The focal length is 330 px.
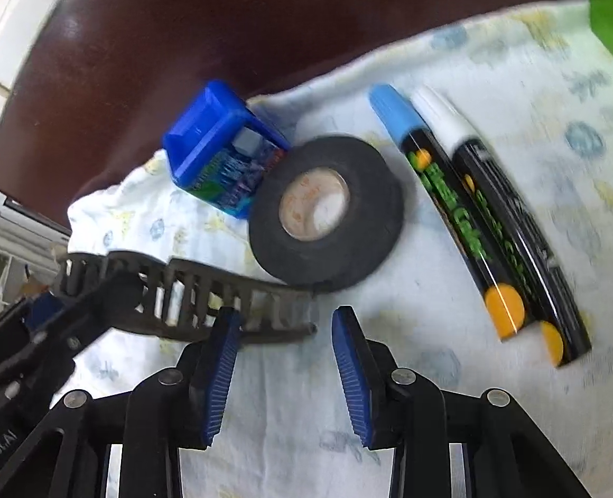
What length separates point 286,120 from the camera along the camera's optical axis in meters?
0.191

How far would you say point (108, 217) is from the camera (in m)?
0.309

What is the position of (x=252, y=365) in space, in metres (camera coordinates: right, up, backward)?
(-0.026, -0.058, -0.153)

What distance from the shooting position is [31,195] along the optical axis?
0.981 ft

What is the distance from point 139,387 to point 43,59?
0.225 m

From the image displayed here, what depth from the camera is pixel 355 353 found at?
0.298ft

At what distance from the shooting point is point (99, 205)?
11.05 inches

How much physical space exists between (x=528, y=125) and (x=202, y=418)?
0.167m

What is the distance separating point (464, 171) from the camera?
0.117 m

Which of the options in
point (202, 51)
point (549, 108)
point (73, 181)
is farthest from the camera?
point (73, 181)

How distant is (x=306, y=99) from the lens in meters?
0.179

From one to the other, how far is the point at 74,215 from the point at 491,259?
407mm

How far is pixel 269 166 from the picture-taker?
0.549 ft

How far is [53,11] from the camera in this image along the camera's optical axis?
10.9 cm

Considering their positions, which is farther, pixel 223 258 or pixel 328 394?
pixel 223 258

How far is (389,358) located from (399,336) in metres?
0.037

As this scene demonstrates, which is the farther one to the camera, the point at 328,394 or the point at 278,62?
the point at 278,62

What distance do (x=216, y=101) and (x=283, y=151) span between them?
0.146ft

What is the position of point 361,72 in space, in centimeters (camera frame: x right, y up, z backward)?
(3.2, 9.8, -16.1)

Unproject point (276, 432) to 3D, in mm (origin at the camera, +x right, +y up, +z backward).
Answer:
(-13, -85, -133)

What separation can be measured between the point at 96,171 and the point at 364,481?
32.2cm

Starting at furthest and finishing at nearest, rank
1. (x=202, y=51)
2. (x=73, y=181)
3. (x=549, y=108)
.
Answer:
1. (x=73, y=181)
2. (x=202, y=51)
3. (x=549, y=108)

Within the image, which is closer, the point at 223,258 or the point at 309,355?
the point at 309,355
